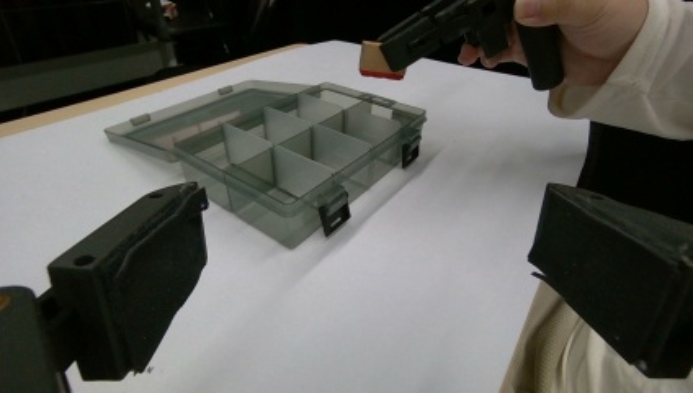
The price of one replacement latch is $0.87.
Query: Is point column 396, row 344 nearer the camera than point column 366, row 100 is?
Result: Yes
Query: How far is the block at column 376, row 58 to point column 396, row 344? Roughly is fine. Tell me briefly.
Result: 201mm or so.
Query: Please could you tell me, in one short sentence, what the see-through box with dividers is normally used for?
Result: It is normally used for keeping small items organised in separate compartments.
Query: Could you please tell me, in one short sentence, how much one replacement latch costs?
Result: One replacement latch costs $0.87.
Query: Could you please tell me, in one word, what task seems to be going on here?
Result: Sorting
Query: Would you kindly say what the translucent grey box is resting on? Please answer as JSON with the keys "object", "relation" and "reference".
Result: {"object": "translucent grey box", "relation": "on", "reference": "white table surface"}
Query: What is the depth value of the block at column 376, row 58? Roughly is fine. Answer in a sentence.
Result: I'd estimate 269mm.
